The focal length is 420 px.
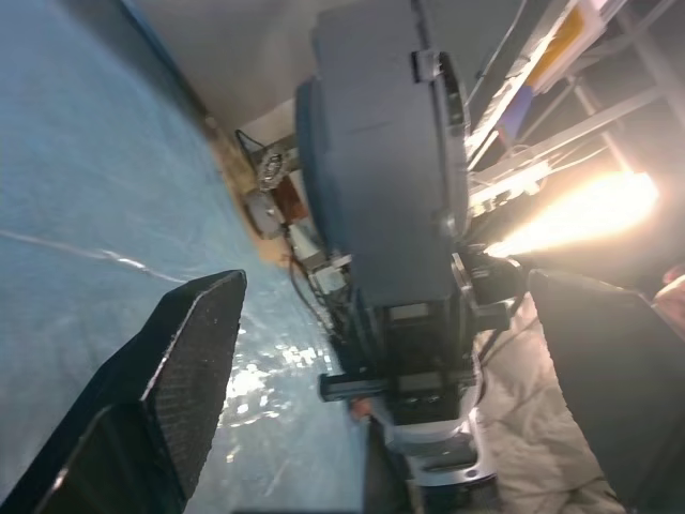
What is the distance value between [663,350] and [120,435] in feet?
0.271

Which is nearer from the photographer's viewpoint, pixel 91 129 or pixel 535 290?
pixel 535 290

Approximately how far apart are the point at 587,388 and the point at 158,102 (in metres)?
0.556

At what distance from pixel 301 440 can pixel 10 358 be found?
27.4 centimetres

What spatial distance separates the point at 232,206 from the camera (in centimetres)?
61.4

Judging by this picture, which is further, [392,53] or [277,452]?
[277,452]

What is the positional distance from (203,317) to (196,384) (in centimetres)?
1.2

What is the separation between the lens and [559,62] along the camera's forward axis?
55.0 centimetres

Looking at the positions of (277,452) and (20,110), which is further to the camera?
(277,452)

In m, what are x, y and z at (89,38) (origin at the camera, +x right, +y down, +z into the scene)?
(-0.242, -0.211, 0.396)

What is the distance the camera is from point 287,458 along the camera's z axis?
32.5 cm

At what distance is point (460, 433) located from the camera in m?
0.292

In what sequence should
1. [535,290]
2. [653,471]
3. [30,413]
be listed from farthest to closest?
[30,413]
[535,290]
[653,471]

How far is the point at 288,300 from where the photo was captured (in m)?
0.659

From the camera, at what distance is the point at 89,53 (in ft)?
1.228

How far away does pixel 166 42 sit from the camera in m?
0.665

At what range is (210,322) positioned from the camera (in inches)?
3.19

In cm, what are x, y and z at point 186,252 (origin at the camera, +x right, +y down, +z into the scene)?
(-13.0, -0.6, 35.1)

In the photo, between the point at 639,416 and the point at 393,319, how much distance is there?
108mm

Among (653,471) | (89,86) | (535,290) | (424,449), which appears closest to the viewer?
(653,471)

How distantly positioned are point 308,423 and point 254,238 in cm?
31.5

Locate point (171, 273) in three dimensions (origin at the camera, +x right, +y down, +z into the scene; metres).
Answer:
(-0.124, 0.010, 0.303)

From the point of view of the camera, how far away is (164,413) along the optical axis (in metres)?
0.062
